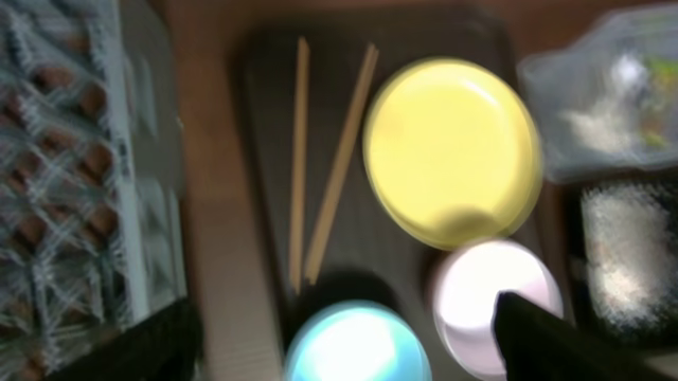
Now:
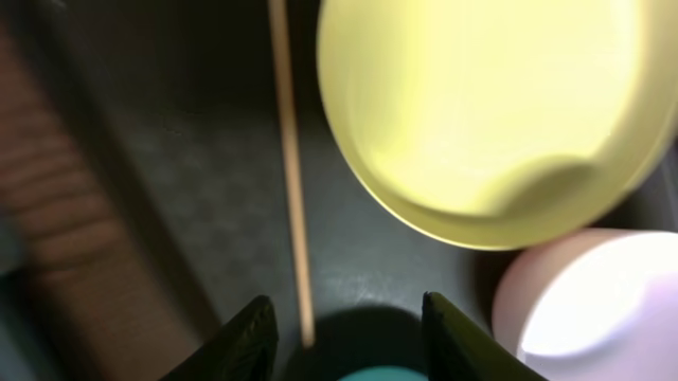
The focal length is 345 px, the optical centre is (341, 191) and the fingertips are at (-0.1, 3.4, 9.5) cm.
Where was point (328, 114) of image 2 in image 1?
[366, 165]
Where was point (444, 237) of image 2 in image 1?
[410, 232]
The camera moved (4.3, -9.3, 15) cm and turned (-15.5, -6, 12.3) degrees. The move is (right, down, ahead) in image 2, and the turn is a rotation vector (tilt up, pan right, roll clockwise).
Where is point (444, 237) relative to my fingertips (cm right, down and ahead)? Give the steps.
Match in image 1: (410, 232)
Lens distortion: small
Without the rotation = (410, 232) rotated by (15.5, 6, -12.3) degrees = (447, 118)
Shift in y = 118 - 237 = -119 px
Pixels from centre = 118 - 191 = -73 px
Depth = (focal length * move down - pixels from centre * move ahead) / shift = (345 * (-9.3) - (-73) * 15) / (-119) = (-3208.5 - (-1095)) / (-119) = -2113.5 / (-119) = 17.8 cm
Right of the camera = (x - centre x) * depth / focal length = (444 - 341) * 17.8 / 345 = 5.3 cm
Down from the camera = (y - centre y) * depth / focal length = (237 - 191) * 17.8 / 345 = 2.4 cm
From the fingertips = (right, down, depth) - fingertips = (5.3, 2.4, 17.8) - (-0.1, 3.4, 9.5) = (5.4, -1.0, 8.3) cm
If I closed now, would that point be between the fingertips? no
